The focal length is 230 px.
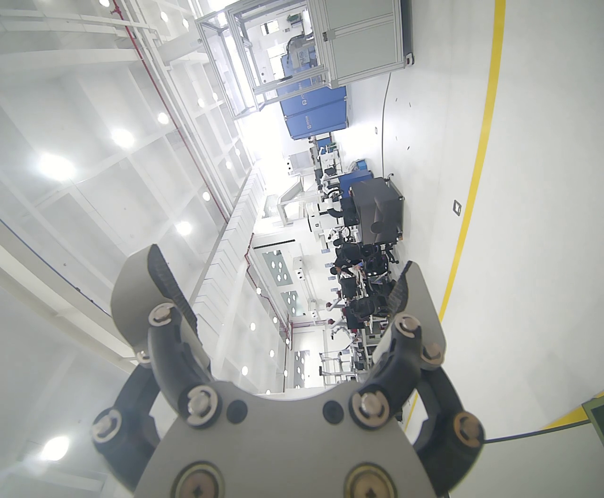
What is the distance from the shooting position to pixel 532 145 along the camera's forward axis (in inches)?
35.85

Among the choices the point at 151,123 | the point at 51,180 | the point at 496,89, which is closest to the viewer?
the point at 496,89

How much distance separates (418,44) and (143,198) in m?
4.781

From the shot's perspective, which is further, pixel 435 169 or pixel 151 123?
pixel 151 123

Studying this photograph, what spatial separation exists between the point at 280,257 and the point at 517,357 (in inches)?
270.38

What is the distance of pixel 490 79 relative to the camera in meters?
1.063

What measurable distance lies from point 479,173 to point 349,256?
9.700 feet

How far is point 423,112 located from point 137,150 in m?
4.754

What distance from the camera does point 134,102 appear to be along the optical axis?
14.477 feet

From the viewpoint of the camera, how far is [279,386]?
7024 mm

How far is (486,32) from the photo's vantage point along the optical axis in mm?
975

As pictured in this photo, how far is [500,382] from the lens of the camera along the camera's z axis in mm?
1405

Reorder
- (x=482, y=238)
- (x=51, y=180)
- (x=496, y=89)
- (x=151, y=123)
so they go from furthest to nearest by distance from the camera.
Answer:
(x=151, y=123) → (x=51, y=180) → (x=482, y=238) → (x=496, y=89)

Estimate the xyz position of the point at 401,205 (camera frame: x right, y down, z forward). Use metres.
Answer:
(1.509, -0.625, 3.008)

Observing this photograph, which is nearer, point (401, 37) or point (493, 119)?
point (493, 119)

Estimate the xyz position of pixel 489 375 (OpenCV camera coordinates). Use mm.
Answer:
(1443, 896, 1520)

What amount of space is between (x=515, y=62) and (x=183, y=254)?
5.624 meters

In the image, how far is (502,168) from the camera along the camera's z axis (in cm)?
113.0

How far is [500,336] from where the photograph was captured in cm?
136.1

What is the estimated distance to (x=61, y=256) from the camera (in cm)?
283.3

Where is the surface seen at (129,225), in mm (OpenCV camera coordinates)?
(-2938, -471, 3990)

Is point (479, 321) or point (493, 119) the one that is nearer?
point (493, 119)

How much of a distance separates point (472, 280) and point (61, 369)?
475.7 centimetres
